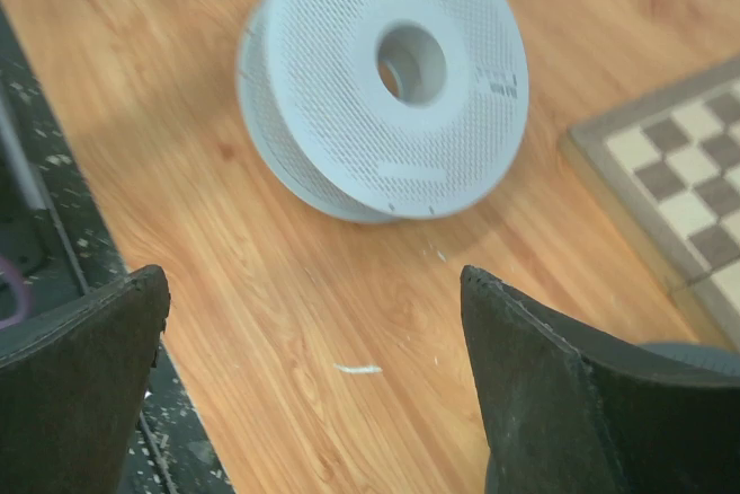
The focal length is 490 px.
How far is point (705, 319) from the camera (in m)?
0.328
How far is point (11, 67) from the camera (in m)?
0.474
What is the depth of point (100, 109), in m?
0.436
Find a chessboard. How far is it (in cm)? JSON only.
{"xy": [693, 160], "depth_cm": 36.9}
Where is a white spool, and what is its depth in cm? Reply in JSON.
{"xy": [384, 155], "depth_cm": 30.4}
